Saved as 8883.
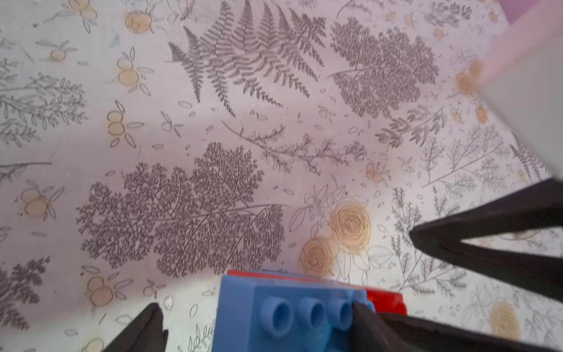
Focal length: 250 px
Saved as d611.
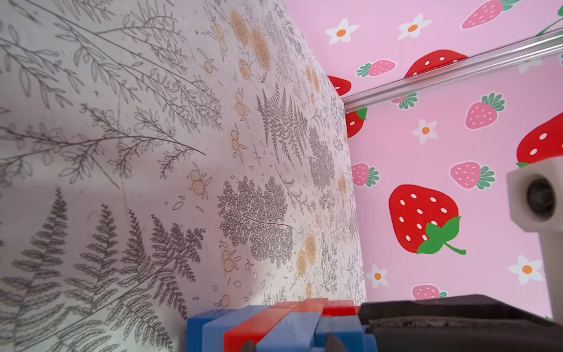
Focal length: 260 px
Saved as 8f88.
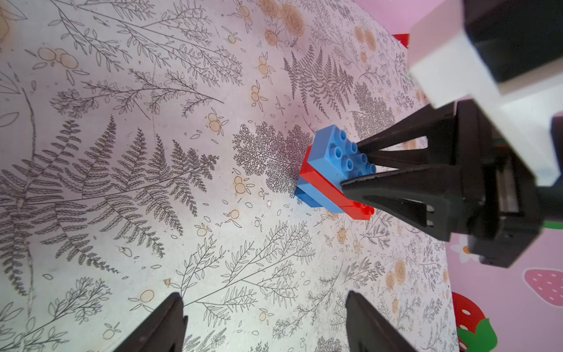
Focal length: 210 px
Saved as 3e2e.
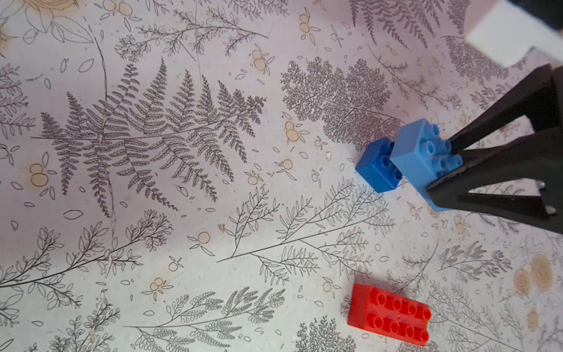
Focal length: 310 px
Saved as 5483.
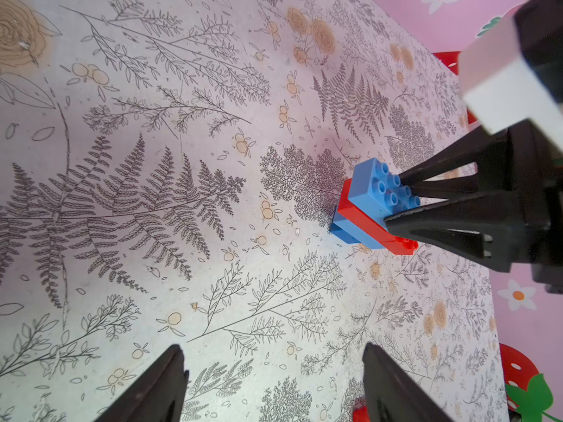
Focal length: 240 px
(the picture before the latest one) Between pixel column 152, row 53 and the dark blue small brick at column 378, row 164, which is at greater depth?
the dark blue small brick at column 378, row 164
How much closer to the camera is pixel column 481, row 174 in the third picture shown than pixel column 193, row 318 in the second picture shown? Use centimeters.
2.3 centimeters
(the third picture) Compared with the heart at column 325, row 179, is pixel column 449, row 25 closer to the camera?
yes
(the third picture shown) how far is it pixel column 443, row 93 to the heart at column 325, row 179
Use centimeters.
11.0 centimeters
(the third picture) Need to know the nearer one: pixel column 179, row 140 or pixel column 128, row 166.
pixel column 128, row 166
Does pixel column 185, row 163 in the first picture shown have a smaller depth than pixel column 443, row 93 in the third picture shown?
no
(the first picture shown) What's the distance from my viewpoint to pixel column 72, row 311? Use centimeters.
12.6 centimeters
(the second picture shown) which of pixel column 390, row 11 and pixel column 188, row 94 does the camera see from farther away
pixel column 390, row 11
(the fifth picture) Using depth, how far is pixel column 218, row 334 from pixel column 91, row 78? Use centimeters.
18.9 centimeters
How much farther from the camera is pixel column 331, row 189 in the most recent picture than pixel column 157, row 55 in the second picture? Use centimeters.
9.8 centimeters
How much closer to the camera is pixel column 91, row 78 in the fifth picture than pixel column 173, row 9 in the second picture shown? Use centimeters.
3.9 centimeters
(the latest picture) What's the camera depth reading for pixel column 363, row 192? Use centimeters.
17.4 centimeters
